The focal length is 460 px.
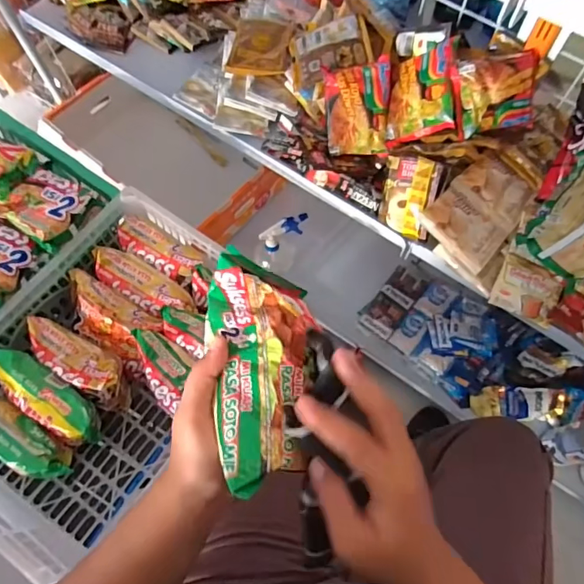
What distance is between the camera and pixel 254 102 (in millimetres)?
761

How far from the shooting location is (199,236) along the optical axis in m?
0.687

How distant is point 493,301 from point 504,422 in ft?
0.546

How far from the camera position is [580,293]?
24.59 inches

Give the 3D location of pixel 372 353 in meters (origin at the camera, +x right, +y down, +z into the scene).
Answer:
(0.180, 0.139, 1.033)

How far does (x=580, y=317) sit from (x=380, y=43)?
497 millimetres

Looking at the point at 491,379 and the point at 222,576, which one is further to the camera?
the point at 491,379

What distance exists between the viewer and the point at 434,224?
63.1 centimetres

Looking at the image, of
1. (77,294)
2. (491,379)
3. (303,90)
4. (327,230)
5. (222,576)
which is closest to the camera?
(222,576)

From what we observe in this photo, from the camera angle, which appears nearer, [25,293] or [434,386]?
[25,293]

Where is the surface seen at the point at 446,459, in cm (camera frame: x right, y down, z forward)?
(21.4, 23.1, 63.0)

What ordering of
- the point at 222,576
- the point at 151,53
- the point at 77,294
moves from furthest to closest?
the point at 151,53, the point at 77,294, the point at 222,576

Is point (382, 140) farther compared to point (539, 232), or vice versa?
point (382, 140)

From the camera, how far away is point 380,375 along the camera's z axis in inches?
41.56

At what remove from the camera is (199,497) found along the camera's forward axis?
1.028 feet

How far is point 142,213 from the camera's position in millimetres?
711

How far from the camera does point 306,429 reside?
286 millimetres

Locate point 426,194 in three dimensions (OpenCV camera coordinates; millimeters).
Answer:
(192, -138, 657)

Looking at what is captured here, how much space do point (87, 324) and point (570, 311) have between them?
0.665 metres

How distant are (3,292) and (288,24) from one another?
613 millimetres

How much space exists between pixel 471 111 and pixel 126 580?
25.89 inches

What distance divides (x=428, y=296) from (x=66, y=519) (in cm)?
80.2

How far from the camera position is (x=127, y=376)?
0.706 metres
